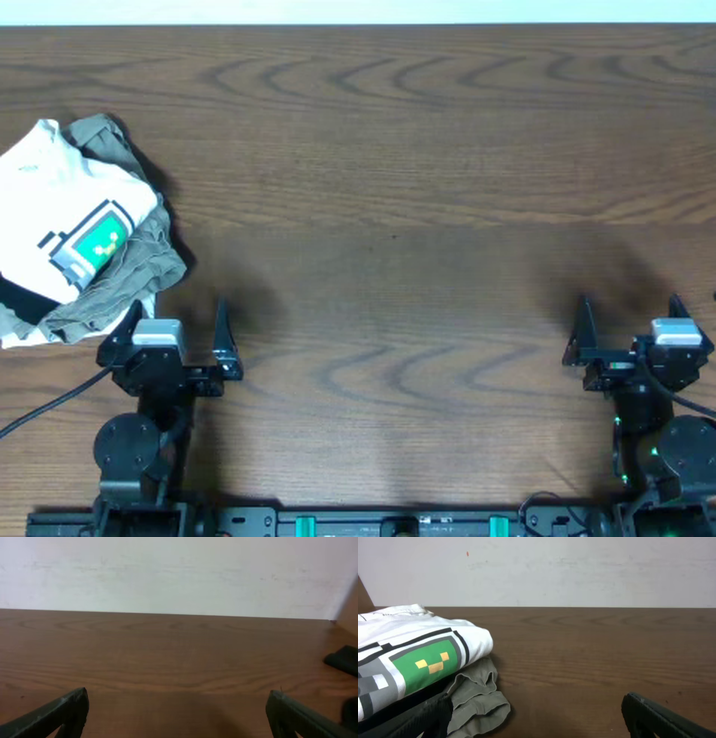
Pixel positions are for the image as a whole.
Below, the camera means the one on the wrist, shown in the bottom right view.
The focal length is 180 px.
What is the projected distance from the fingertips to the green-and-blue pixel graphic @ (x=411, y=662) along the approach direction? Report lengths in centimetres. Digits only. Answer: 7.7
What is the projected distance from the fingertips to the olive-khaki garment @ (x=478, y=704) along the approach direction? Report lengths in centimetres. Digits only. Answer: 9.3
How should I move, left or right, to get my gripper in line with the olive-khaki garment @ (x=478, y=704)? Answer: left
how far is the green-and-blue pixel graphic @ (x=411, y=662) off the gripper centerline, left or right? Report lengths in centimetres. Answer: left: 12.5
